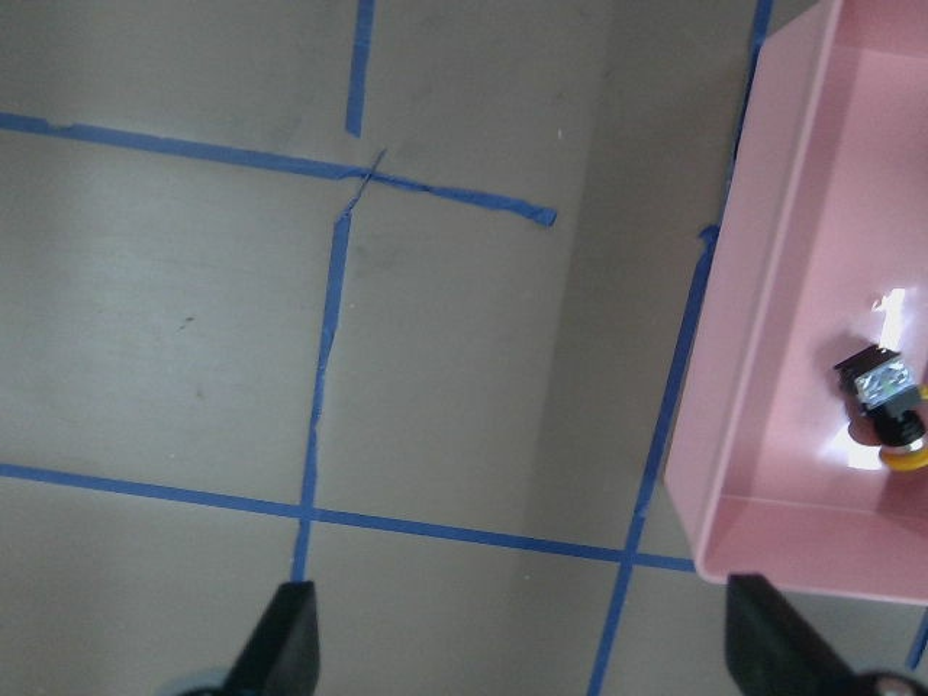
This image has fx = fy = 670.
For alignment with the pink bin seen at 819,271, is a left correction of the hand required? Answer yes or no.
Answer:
no
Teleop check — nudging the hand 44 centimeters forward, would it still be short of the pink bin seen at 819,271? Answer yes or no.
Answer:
no
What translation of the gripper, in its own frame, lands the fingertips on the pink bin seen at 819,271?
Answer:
right 21.6 centimeters, up 8.0 centimeters and forward 29.1 centimeters
